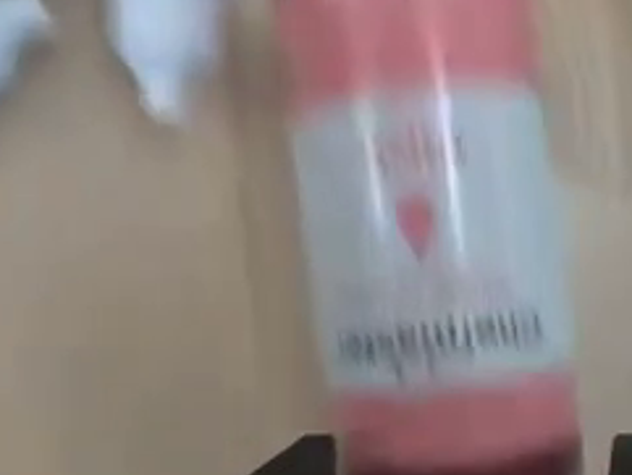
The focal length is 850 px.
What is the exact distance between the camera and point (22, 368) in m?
0.14

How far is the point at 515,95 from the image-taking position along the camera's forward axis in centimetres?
10.8

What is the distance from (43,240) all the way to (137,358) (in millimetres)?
23

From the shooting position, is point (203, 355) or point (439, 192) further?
point (203, 355)

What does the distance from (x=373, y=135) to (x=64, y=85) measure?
0.187 ft

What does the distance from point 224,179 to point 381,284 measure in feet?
0.14

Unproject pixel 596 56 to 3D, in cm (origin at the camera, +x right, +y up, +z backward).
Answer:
(4.7, 3.0, -14.0)

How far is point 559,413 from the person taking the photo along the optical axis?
10.5 cm

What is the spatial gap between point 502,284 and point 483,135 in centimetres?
1.8

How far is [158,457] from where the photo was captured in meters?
0.13

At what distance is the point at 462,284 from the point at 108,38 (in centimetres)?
7.1

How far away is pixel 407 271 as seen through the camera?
0.10 m

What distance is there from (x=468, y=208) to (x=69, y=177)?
0.07 m

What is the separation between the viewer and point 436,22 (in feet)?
0.34

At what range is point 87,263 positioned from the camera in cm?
13.6

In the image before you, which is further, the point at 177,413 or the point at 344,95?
the point at 177,413

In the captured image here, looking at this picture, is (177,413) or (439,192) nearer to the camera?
(439,192)

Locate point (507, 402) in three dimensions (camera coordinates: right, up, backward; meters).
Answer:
(0.024, -0.020, -0.102)

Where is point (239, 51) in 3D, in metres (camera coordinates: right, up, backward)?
(-0.011, 0.029, -0.138)

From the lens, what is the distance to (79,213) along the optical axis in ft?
0.45

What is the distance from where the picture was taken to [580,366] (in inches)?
5.40
